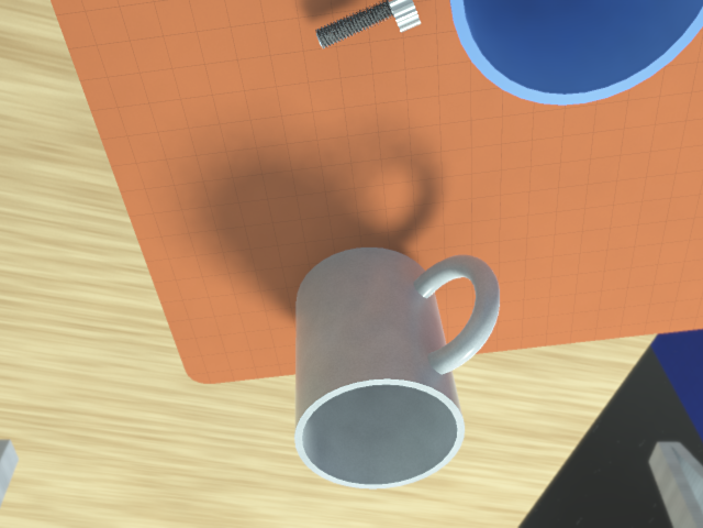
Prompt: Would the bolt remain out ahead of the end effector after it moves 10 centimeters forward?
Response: Yes.

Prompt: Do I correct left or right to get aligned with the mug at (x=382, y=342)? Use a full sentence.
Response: In this image, the mug at (x=382, y=342) sits on the gripper's right.

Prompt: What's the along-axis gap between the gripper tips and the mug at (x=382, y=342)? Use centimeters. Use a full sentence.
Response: Along the gripper's pointing direction, the mug at (x=382, y=342) lies ahead of the fingertips by 13.2 centimeters.

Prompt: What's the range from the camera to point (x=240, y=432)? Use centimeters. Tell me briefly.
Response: The z-distance from the camera to point (x=240, y=432) is 41.7 centimeters.

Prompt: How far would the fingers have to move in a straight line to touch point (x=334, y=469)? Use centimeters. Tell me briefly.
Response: Straight-line range from the fingertips to point (x=334, y=469): 20.2 centimeters.

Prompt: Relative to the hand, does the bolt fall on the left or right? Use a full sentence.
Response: To grasp the bolt, the jaws have to slide right.

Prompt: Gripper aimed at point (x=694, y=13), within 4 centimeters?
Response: No.

